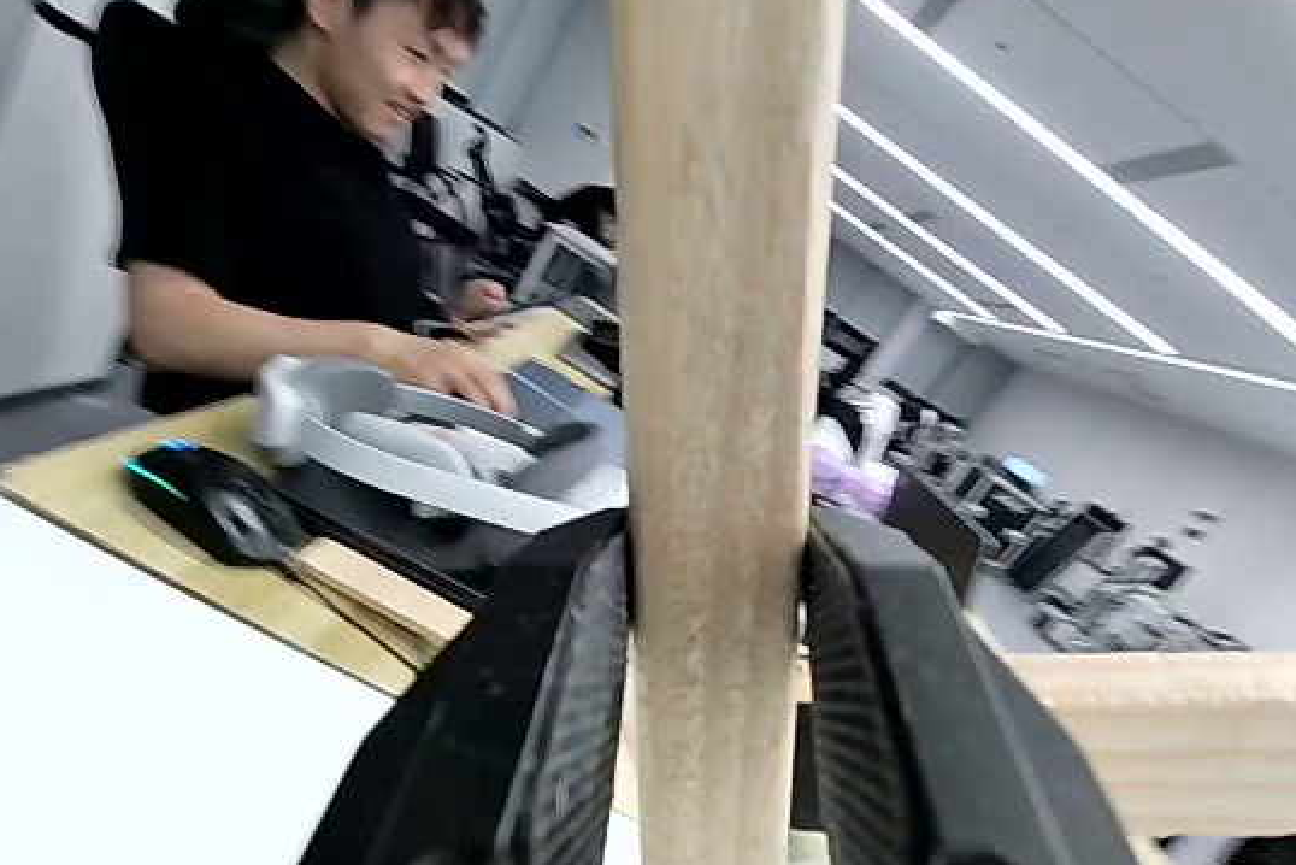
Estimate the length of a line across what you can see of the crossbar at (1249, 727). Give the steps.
Real size ≈ 2.9 cm
Endpoints: (1249, 655), (1251, 833)
Size in the image = √((1251 - 1249)² + (833 - 655)²) = 178 px
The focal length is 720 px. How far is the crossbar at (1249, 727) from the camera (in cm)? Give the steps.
Depth = focal length · real size / size in the image = 720 · 2.9 / 178 = 11.7 cm
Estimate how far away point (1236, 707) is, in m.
0.109
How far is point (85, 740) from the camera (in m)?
0.291
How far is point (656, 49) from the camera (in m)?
0.074
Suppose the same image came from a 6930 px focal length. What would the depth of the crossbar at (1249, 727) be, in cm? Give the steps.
Depth = focal length · real size / size in the image = 6930 · 2.9 / 178 = 112.9 cm
